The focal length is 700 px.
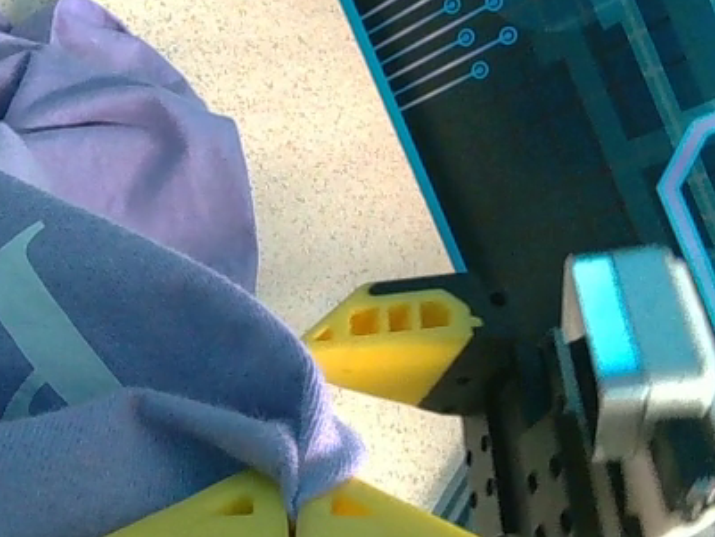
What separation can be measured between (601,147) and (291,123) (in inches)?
12.72

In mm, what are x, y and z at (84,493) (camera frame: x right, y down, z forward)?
(-35, 29, 87)

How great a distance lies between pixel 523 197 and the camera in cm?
74.2

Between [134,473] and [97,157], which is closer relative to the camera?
[134,473]

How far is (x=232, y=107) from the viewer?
1.614 ft

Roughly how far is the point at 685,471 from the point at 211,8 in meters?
0.461

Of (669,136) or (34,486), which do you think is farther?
(669,136)

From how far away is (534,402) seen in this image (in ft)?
0.768

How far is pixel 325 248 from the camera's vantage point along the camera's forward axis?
0.538m

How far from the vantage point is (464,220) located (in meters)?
0.775

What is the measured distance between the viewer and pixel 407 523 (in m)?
0.076

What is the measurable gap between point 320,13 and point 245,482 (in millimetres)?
641

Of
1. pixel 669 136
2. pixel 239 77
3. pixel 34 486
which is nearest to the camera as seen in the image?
pixel 34 486

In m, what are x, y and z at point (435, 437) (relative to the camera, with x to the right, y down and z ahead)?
(0.064, 0.140, 0.589)

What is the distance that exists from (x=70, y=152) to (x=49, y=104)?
2.3 cm

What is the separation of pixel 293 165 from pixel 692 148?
38.1 cm

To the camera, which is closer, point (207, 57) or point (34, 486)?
point (34, 486)

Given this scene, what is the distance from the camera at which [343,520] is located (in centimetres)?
7.6

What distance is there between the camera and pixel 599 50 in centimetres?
67.8

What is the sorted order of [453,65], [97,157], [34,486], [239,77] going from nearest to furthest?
1. [34,486]
2. [97,157]
3. [239,77]
4. [453,65]

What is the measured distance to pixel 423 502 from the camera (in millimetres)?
542

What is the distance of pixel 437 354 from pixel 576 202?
20.71 inches

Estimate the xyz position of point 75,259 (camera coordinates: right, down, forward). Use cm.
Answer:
(-5.2, -0.2, 12.4)
